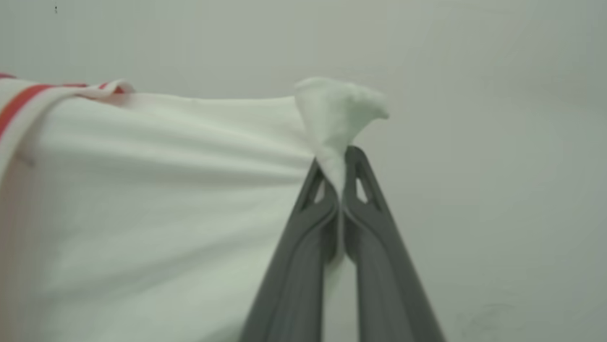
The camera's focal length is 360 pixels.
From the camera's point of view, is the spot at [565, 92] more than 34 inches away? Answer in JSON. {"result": false}
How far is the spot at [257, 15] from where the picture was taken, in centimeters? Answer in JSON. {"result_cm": 43.0}
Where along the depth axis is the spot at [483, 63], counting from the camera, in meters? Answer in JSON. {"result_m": 0.399}
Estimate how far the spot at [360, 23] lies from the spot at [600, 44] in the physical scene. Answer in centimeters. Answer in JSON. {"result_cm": 28.3}
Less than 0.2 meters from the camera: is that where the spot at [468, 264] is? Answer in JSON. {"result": false}
